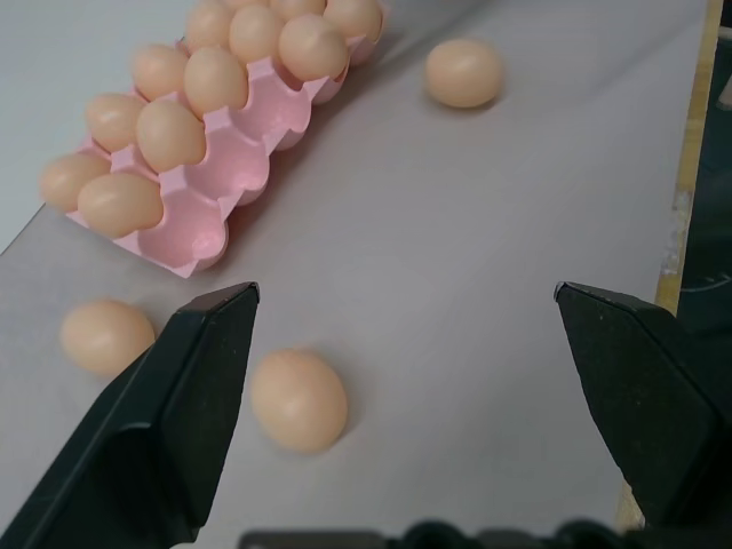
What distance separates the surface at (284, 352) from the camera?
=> about 20.1 cm
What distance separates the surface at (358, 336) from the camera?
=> about 22.4 cm
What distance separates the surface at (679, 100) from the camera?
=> about 25.5 cm
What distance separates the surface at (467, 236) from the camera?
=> about 23.7 cm
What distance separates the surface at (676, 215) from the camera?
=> about 22.5 cm
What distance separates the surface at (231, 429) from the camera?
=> about 8.2 cm
